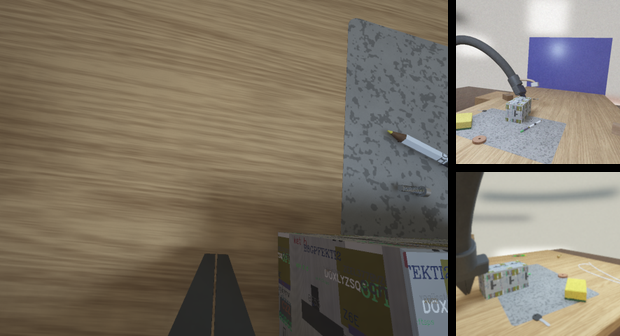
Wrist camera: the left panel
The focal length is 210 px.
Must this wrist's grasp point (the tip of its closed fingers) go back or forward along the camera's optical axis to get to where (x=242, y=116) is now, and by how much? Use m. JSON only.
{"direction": "forward", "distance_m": 0.034}

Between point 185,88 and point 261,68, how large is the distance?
6.1 cm

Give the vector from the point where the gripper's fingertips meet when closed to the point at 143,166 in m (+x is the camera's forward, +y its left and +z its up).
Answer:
(0.015, 0.046, 0.051)

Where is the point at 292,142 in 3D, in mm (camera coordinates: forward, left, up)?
(152, -50, 18)

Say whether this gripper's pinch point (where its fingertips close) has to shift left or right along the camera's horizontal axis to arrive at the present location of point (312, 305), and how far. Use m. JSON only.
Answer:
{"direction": "right", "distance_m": 0.042}

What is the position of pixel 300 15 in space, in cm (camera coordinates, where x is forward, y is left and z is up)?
(18.3, -6.6, 13.2)

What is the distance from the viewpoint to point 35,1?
148 millimetres

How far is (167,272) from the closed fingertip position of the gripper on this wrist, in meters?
0.030

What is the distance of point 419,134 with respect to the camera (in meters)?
0.171

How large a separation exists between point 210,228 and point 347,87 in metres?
0.155

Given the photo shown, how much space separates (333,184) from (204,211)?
0.092 metres

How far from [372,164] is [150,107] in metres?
0.166

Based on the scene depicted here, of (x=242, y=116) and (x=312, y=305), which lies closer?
(x=312, y=305)

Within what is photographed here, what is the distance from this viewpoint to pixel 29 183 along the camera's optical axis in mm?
120

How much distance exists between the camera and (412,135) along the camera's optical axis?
0.169m

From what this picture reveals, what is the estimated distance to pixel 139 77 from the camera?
145 millimetres

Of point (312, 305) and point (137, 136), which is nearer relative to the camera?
point (312, 305)

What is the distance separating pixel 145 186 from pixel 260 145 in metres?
0.081

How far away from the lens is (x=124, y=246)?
11.9cm

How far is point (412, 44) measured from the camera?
0.640ft

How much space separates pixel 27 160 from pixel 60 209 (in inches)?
1.40

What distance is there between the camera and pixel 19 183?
0.119 meters

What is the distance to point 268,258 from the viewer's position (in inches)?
5.10

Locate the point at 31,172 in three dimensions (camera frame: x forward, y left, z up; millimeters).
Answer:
(121, 110, -3)
